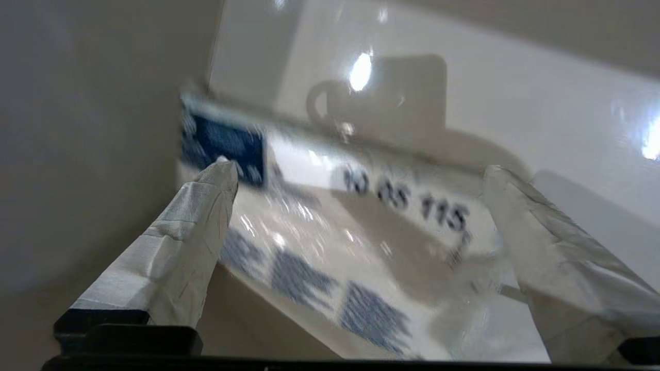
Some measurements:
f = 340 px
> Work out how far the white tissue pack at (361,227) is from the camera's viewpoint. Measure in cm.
20.7
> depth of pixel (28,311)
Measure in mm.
186
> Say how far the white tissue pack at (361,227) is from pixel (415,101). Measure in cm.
8.2
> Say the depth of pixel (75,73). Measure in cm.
16.4
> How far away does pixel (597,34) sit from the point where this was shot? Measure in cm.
15.3
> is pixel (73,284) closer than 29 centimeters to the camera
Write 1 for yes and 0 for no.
1
